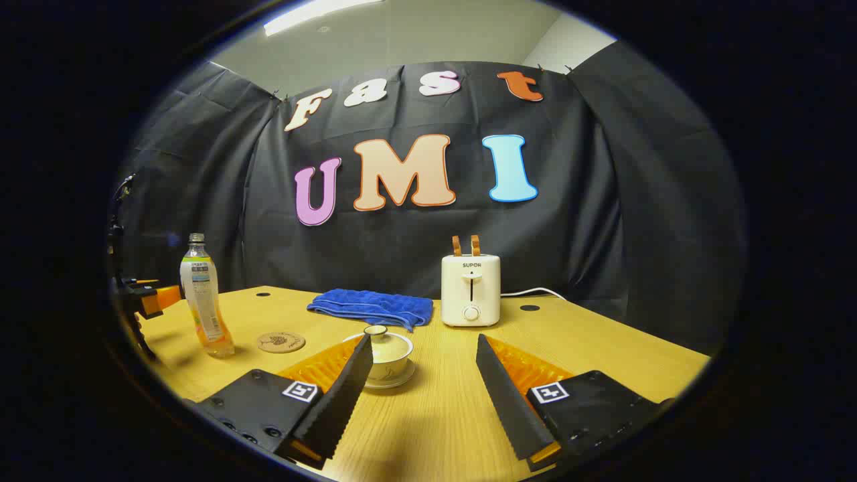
The side of the image the round brown coaster near (278, 342) must move toward to reach the white toaster is the right.
The depth of the round brown coaster near (278, 342) relative to the white toaster, from the camera's perspective: closer.
the blue cloth near (394, 310) is the destination; in depth from the camera, the round brown coaster near (278, 342) goes farther
